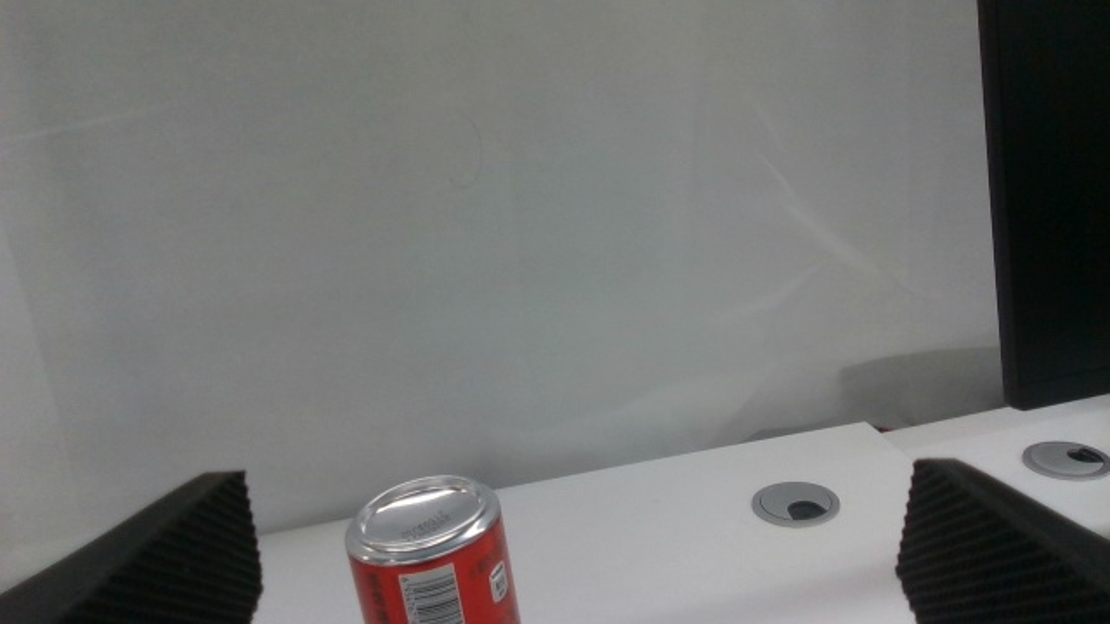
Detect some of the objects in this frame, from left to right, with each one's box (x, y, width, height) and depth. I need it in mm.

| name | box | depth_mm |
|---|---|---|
| red soda can | [345, 475, 175, 149] | 265 |
| black monitor | [978, 0, 132, 409] | 406 |

